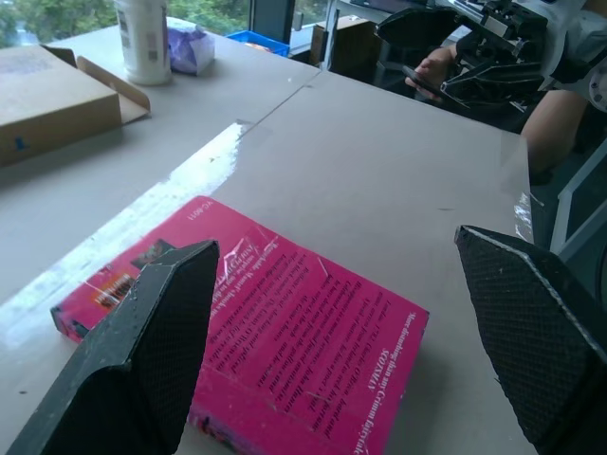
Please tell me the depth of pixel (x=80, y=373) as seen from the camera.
About 5.6 centimetres.
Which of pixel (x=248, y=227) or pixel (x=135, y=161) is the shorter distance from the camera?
Pixel (x=248, y=227).
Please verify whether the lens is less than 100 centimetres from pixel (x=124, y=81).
Yep.
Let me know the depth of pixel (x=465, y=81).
About 28.1 centimetres.
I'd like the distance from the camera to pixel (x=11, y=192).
About 34.4 centimetres.
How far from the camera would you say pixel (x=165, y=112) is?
About 49.6 centimetres.
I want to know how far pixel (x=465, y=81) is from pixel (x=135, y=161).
About 33.5 centimetres.
